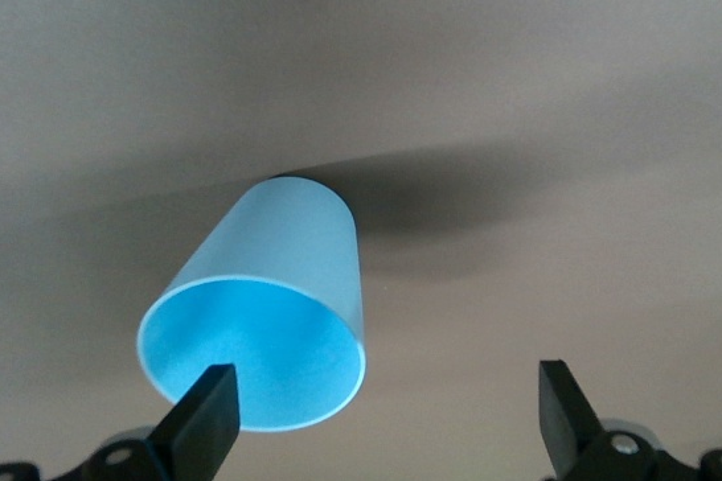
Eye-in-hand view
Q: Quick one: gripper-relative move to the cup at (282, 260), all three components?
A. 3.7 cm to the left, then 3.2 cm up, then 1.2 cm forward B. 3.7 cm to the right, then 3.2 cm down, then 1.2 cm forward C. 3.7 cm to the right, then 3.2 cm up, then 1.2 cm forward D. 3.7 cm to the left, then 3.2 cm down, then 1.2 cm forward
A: A.
